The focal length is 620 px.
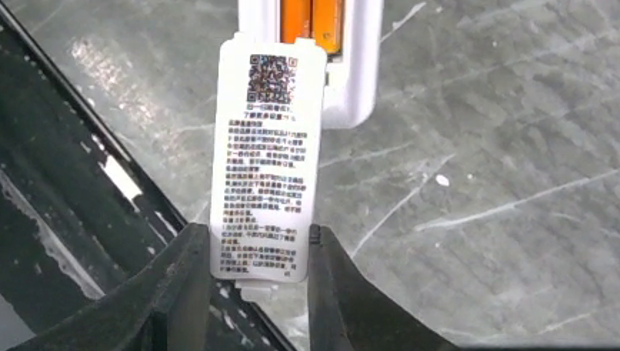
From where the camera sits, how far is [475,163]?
0.360m

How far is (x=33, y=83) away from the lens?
374mm

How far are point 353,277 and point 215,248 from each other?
0.185ft

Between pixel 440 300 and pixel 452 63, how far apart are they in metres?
0.139

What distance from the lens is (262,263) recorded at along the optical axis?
15.5cm

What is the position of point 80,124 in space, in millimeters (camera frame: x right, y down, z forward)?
(-142, -31, 375)

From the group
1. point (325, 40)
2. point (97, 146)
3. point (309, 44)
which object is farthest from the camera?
point (97, 146)

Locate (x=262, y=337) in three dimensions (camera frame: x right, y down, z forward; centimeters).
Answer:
(-3.0, 10.0, 38.5)

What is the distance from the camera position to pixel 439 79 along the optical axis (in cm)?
35.5

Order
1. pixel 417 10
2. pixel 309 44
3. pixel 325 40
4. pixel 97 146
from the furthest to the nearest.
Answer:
pixel 97 146 > pixel 417 10 > pixel 325 40 > pixel 309 44

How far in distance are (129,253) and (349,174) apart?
14.6 centimetres

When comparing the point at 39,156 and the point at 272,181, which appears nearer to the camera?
the point at 272,181

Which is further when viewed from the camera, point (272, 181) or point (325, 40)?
point (325, 40)

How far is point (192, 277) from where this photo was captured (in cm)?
10.8

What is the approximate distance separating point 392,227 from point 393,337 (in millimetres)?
292

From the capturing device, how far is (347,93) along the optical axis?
21.7 centimetres

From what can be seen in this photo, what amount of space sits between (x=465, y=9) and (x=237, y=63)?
0.243 metres

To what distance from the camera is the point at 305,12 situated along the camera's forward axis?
7.94 inches

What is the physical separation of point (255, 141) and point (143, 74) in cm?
24.7

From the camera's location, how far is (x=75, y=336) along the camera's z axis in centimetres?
7.9

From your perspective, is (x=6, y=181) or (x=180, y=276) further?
(x=6, y=181)

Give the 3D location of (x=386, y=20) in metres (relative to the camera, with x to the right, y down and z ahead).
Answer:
(0.043, -0.088, 0.353)

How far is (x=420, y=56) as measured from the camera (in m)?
0.354
